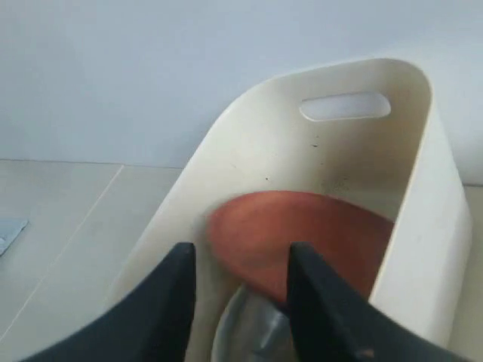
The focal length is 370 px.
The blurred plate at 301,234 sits 0.270 m from the camera.
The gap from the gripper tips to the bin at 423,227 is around 0.118 m.
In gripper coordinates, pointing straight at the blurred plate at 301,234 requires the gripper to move down.
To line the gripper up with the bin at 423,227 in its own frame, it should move 0.095 m to the right and 0.024 m down.
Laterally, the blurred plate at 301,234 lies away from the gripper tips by 0.047 m to the right.
